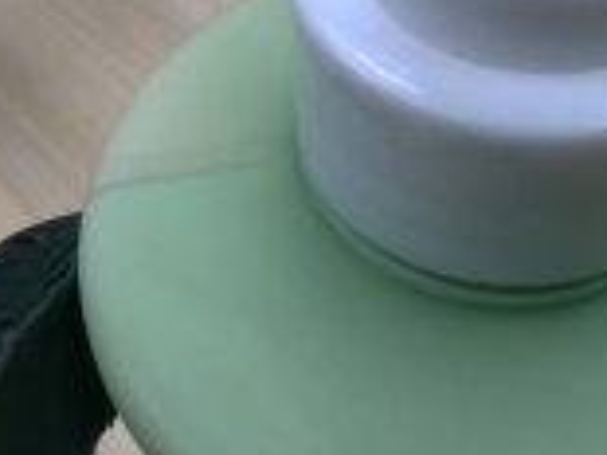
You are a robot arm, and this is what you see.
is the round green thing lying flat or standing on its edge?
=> lying flat
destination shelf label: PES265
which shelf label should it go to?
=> shelf PES265
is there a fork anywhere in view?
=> no, there's no fork in the picture.
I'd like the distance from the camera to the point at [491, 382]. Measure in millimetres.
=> approximately 60mm
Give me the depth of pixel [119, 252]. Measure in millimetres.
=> approximately 72mm
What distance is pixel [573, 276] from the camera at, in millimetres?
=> approximately 61mm
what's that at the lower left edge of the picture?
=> it's a black piece that looks like part of the gripper.
